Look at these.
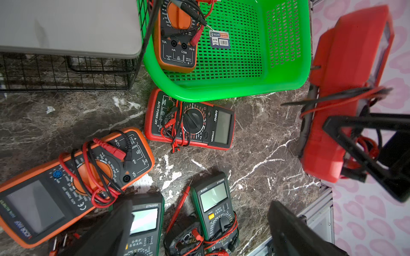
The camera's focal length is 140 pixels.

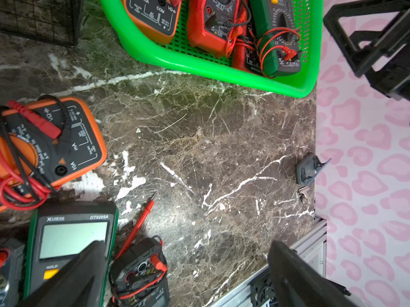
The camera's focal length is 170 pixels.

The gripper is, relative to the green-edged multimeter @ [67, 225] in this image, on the right.
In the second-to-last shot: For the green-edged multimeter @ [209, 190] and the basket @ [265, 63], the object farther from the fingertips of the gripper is the basket.
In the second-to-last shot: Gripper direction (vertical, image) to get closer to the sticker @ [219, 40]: up.
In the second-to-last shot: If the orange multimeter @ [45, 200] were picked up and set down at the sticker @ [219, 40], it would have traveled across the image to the right.
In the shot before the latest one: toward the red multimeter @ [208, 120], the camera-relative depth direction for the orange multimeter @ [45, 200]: farther
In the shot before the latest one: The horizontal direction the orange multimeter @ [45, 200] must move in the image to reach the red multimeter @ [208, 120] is right.
